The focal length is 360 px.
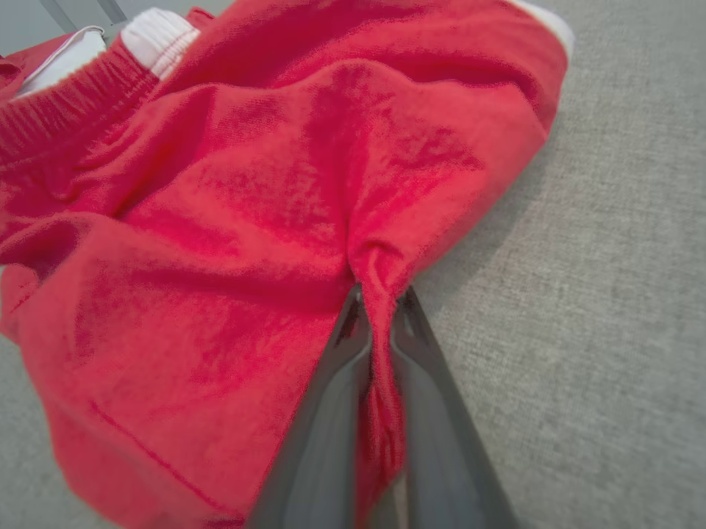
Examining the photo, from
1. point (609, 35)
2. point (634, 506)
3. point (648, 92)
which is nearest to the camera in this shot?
point (634, 506)

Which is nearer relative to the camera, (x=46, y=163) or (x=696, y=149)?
(x=696, y=149)

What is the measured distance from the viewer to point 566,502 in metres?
0.07

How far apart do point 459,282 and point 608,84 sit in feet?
0.38

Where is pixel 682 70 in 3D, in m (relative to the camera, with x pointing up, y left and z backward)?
(0.081, -0.138, -0.140)

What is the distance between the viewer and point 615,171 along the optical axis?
0.384 ft

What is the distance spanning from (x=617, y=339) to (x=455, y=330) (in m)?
0.04

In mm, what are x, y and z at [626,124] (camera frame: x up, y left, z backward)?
(52, -102, -128)

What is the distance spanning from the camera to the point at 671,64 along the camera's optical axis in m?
0.14

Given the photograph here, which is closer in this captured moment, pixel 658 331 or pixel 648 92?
pixel 658 331

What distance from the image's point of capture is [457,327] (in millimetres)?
101

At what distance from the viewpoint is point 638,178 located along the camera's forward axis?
0.371ft

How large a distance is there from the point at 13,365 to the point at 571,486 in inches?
7.41

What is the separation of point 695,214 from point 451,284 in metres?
0.08

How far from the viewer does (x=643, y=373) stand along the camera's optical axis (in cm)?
8.3

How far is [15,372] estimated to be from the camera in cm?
13.7

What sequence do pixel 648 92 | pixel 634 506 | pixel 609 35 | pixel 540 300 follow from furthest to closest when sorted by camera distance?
1. pixel 609 35
2. pixel 648 92
3. pixel 540 300
4. pixel 634 506

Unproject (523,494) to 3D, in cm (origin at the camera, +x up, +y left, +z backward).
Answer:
(-5.1, -3.8, -7.7)

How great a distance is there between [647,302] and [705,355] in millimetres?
17

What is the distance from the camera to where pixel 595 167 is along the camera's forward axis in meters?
0.12

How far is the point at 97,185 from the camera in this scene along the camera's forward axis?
148mm

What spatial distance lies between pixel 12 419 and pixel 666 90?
27.3cm

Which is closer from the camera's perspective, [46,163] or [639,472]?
[639,472]
